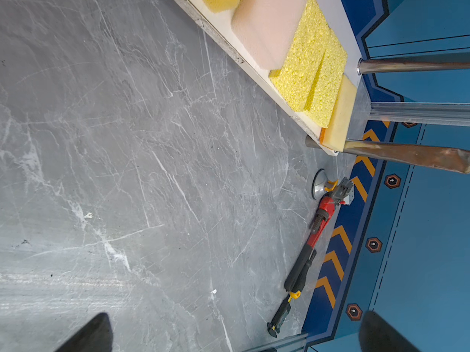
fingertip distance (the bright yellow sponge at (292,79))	30.5 cm.
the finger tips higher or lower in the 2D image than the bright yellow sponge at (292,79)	Lower.
